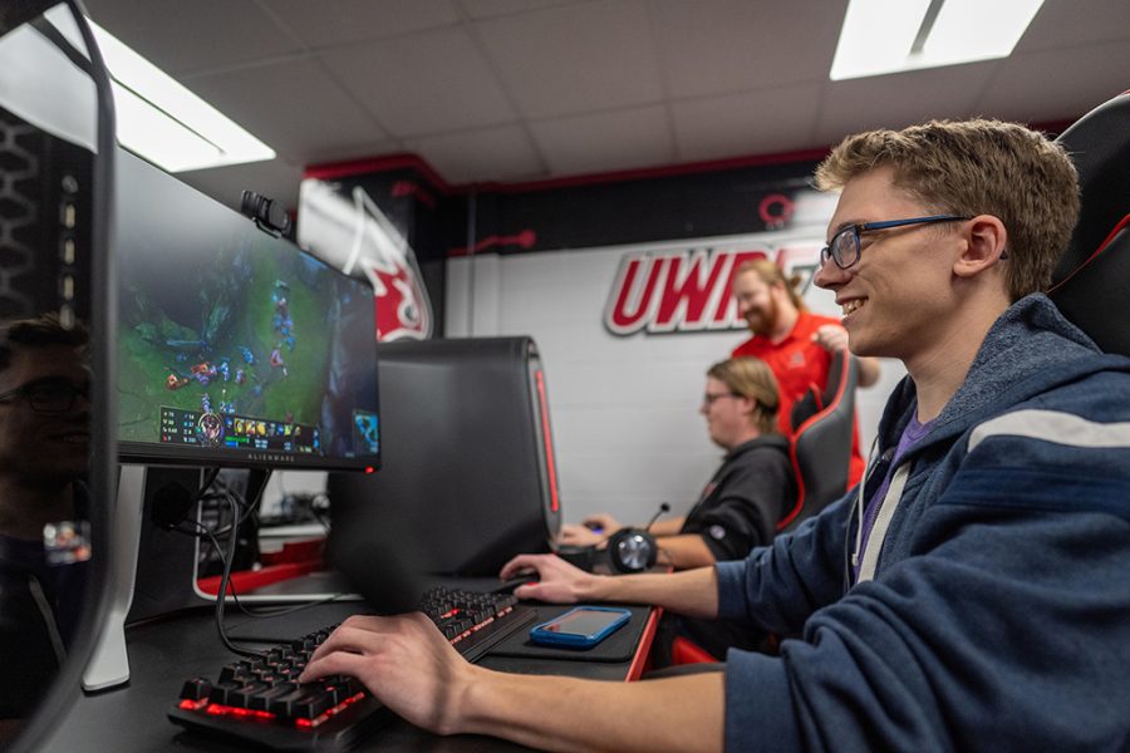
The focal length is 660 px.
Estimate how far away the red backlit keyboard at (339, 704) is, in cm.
48.9
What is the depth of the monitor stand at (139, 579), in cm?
85.8
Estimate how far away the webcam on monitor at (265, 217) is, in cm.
88.0
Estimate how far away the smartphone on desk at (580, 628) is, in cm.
74.6
